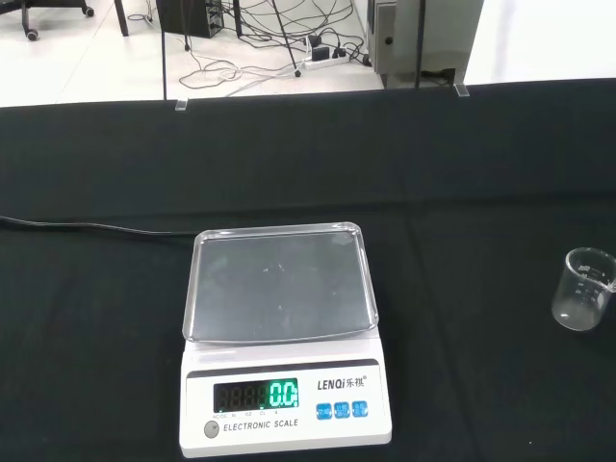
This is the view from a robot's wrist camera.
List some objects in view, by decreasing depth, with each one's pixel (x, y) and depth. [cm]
black power adapter: [319, 54], 286.3 cm
white power strip: [308, 64], 282.9 cm
clear glass beaker: [587, 283], 59.1 cm
white electronic scale: [284, 351], 55.2 cm

